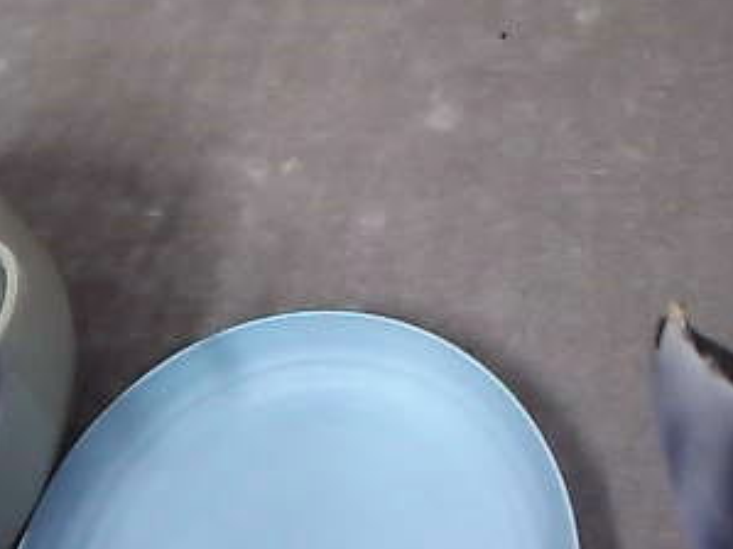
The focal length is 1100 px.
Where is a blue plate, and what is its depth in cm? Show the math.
Pixel: (310, 474)
Edge pixels: (33, 518), (572, 518)
Apparent size = 572 − 33 = 539 px
True size ≈ 19.5 cm
Distance = focal length × true size / apparent size = 1100 × 19.5 / 539 = 39.8 cm
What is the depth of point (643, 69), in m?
0.50
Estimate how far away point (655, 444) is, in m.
0.39
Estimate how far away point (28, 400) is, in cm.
39.7
